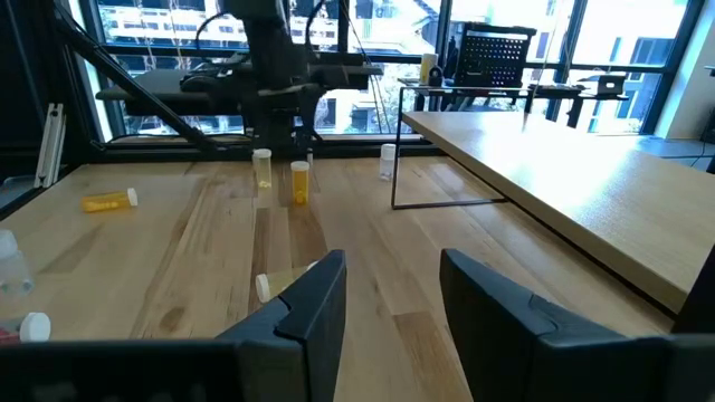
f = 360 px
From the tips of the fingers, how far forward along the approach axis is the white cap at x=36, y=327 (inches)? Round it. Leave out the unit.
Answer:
5
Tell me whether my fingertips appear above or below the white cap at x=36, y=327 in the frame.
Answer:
above
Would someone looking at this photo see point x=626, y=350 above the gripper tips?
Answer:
no
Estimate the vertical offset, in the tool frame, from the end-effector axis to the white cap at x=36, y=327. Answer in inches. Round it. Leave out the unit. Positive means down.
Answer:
5
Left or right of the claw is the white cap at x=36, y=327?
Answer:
left
